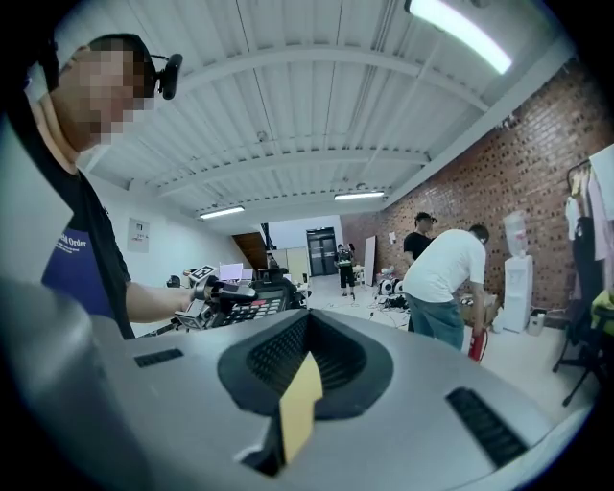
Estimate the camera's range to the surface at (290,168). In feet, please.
About 8.5 ft from the camera.
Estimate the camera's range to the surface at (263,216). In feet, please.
About 14.2 ft from the camera.
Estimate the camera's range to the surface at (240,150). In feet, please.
About 6.3 ft from the camera.
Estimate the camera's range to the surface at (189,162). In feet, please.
About 6.1 ft from the camera.
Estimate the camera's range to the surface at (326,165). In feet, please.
About 8.6 ft from the camera.
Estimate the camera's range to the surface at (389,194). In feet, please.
About 12.4 ft from the camera.
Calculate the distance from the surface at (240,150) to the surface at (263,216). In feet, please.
Estimated: 8.3 ft.
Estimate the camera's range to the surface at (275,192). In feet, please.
It's 11.5 ft away.
